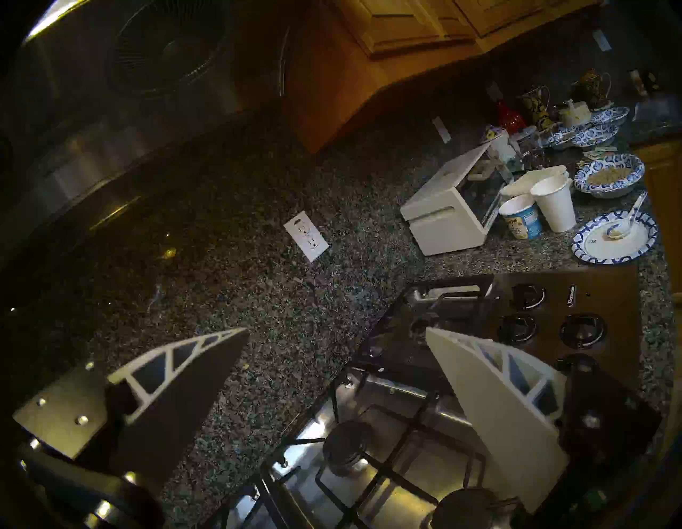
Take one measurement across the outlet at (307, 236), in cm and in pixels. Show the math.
Actual size ≈ 11.2 cm
Opposite edges: (293, 217), (320, 254)
Size in pixels = √((320 − 293)² + (254 − 217)²) = 46 px
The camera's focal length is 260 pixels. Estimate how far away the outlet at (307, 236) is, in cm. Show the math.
Depth = focal length × actual size ÷ size in pixels = 260 × 11.2 ÷ 46 = 63.3 cm
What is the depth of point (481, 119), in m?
1.262
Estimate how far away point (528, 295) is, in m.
0.418
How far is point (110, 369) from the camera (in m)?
0.393
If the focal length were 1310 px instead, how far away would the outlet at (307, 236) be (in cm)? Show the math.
Depth = focal length × actual size ÷ size in pixels = 1310 × 11.2 ÷ 46 = 319.0 cm
